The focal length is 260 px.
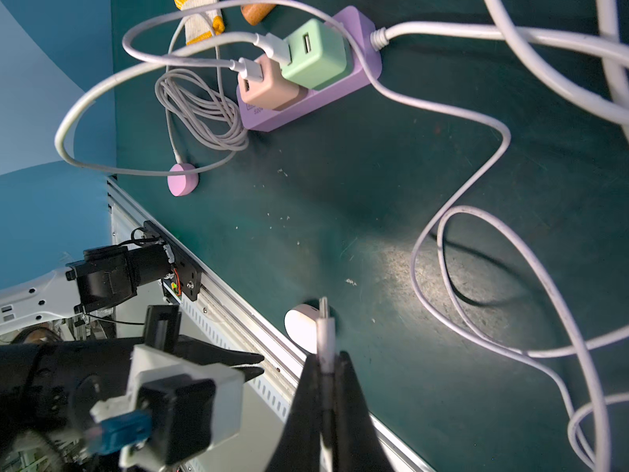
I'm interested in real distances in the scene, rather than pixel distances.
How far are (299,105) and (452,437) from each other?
1.075 feet

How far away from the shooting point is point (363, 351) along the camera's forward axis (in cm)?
29.8

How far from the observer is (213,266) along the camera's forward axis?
0.453m

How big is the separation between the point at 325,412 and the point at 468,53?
9.08 inches

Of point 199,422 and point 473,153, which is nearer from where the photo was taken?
point 199,422

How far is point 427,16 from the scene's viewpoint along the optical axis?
0.644 feet

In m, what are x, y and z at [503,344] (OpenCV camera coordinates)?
(0.152, 0.080, 0.212)

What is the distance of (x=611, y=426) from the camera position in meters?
0.182

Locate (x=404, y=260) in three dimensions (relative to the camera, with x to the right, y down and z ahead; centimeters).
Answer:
(8.5, 2.0, 24.8)

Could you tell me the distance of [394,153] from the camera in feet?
0.765

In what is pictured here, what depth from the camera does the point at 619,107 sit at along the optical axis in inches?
5.22

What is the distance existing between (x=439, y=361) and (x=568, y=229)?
0.145m

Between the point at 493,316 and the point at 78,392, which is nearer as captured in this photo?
the point at 78,392

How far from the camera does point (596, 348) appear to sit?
0.178m

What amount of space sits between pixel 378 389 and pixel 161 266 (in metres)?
0.426

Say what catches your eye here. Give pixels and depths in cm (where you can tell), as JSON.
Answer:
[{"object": "pink adapter", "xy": [267, 88], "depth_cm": 21.2}, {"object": "green adapter", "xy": [314, 51], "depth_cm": 18.1}, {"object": "cable plug", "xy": [325, 327]}]

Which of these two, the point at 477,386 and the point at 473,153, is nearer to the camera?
the point at 473,153

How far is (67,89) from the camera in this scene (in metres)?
0.529
